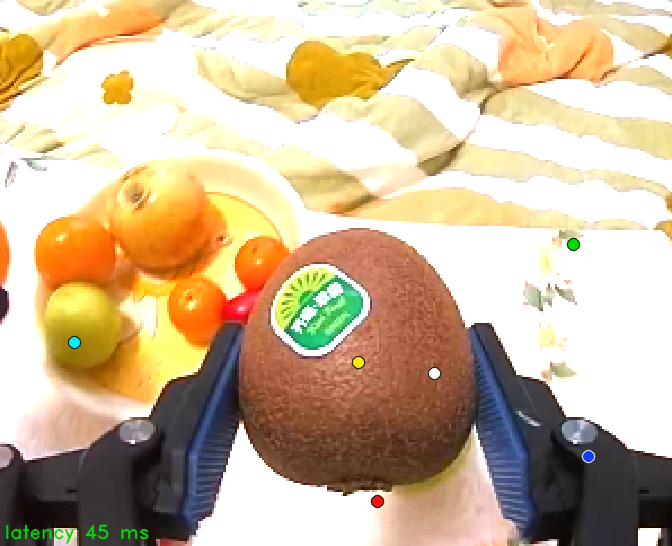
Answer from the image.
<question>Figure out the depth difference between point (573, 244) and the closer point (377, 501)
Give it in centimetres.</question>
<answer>7</answer>
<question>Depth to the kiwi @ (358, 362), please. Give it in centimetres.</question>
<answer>9</answer>
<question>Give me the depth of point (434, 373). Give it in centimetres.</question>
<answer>9</answer>
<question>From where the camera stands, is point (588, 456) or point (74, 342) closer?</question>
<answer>point (588, 456)</answer>
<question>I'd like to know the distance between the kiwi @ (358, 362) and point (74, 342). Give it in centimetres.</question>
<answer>24</answer>
